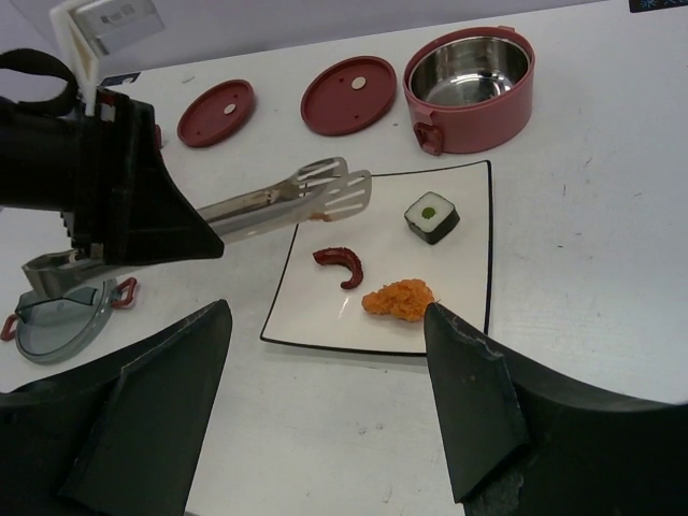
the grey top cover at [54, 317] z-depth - 54.3 centimetres
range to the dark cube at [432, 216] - 42.2 centimetres
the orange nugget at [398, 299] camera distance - 37.1 centimetres
